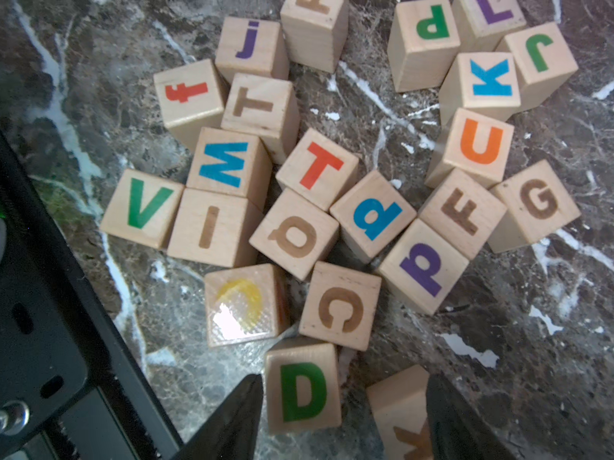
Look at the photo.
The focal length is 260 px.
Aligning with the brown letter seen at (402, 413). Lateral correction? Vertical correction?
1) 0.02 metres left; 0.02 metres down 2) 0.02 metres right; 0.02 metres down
2

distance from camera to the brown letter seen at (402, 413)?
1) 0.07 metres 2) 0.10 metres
2

